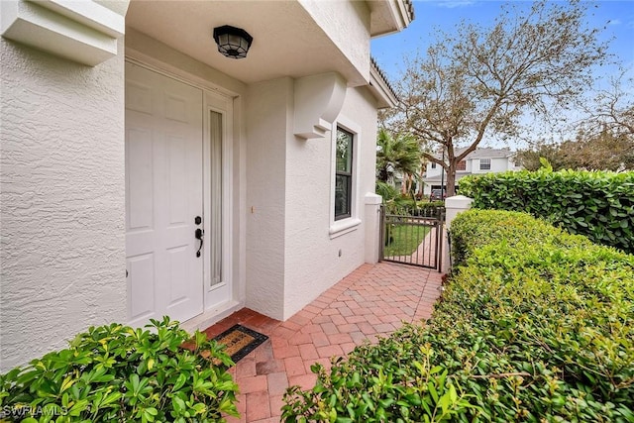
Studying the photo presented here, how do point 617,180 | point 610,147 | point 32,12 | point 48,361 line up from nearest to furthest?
point 48,361
point 32,12
point 617,180
point 610,147

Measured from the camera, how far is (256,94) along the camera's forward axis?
3812mm

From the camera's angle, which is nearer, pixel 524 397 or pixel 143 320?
pixel 524 397

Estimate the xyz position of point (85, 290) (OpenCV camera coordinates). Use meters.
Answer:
(-1.38, 0.47, 1.67)

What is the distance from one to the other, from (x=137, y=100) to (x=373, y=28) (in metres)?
3.52

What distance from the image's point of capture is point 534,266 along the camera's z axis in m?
2.18

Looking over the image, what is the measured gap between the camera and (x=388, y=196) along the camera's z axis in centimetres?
919

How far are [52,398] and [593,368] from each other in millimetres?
1858

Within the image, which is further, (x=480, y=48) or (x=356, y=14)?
(x=480, y=48)

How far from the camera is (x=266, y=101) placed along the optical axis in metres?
3.74

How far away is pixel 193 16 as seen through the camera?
2.34 meters

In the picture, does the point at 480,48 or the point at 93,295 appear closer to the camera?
the point at 93,295

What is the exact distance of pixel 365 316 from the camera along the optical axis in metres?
4.07

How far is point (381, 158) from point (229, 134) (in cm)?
699

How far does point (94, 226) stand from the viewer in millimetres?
1700

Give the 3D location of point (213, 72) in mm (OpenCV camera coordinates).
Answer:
(-1250, -1675, 3387)

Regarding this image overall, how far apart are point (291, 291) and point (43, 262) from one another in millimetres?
2849

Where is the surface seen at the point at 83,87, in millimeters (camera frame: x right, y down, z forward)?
(-1359, -721, 1634)

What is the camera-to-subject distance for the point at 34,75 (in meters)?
1.44

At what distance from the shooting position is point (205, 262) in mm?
3627

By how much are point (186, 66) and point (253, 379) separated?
3329 millimetres

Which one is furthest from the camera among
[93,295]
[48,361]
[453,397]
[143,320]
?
[143,320]

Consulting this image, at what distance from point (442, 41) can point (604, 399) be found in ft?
57.2
